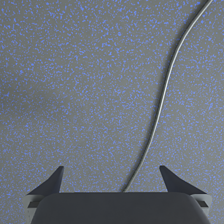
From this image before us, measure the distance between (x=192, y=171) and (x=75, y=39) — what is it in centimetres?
25.6

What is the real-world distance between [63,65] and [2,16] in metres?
0.083

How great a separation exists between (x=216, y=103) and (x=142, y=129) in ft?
0.338

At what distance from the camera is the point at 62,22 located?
7.22 inches

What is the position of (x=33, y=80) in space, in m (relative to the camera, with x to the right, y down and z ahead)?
(-0.099, -0.040, 0.202)

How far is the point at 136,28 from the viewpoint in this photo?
0.192 meters

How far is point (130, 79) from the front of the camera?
0.212 meters

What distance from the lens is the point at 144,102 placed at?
0.224 m

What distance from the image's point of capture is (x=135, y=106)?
22.5 cm

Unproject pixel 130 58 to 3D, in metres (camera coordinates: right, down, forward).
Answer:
(0.022, -0.066, 0.203)

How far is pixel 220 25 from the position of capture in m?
0.199

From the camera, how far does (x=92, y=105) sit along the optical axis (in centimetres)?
22.0

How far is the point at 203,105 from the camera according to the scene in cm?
23.2

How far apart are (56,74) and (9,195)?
0.220 meters

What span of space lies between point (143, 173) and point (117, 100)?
0.129m

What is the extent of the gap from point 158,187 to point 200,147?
0.302 ft

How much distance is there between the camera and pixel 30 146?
233 millimetres

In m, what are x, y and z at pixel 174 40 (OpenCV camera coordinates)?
(0.073, -0.084, 0.200)
